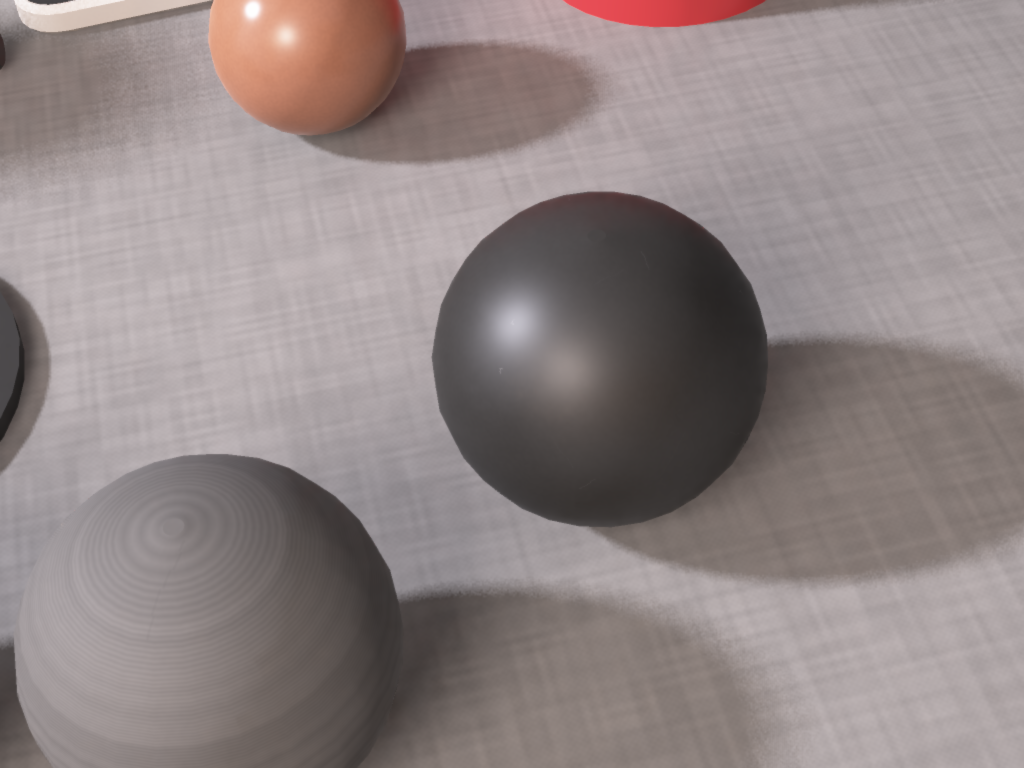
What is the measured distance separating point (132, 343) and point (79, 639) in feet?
0.387

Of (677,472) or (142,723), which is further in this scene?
(677,472)

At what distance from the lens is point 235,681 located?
220 millimetres

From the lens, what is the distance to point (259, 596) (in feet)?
0.732

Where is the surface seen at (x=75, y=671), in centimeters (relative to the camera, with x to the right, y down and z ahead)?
(-5.9, 3.9, 22.3)

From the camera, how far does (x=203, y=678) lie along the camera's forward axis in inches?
8.63

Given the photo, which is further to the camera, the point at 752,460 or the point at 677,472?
the point at 752,460

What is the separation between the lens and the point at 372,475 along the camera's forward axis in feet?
1.001

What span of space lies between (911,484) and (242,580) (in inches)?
5.14

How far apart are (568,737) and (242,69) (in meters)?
0.161

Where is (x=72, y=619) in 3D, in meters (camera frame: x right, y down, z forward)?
(-0.059, 0.032, 0.224)

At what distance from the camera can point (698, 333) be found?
0.847ft

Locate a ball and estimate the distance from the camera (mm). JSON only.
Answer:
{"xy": [600, 359], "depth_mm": 254}

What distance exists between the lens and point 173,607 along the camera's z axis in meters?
0.221

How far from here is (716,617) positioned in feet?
0.918

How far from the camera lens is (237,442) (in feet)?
1.024

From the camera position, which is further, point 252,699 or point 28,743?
point 28,743
